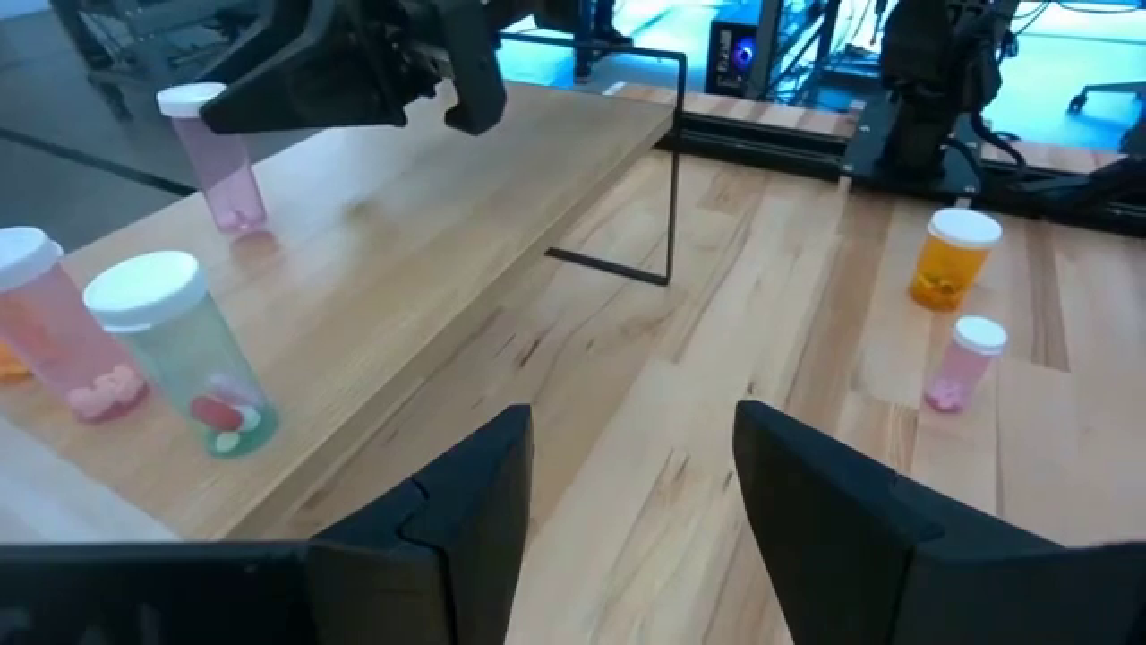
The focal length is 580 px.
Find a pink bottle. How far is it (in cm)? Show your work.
Pixel: (217, 151)
Opposite edges: (187, 85), (240, 234)
Size in the image = sqrt((240 - 187)**2 + (234 - 85)**2) = 158 px
True size ~ 6.8 cm
Distance = focal length * true size / size in the image = 580 * 6.8 / 158 = 25.0 cm
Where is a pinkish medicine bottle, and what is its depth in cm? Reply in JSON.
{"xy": [81, 364], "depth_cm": 18.4}
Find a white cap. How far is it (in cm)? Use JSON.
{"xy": [149, 289], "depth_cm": 14.6}
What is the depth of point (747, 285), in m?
0.478
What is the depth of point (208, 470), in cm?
17.8
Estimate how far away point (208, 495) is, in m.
0.170
